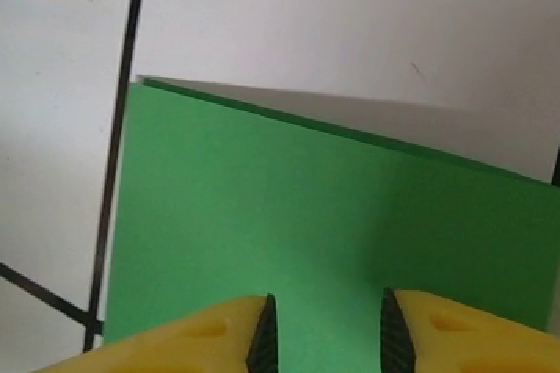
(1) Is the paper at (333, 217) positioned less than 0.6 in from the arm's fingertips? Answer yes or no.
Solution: No.
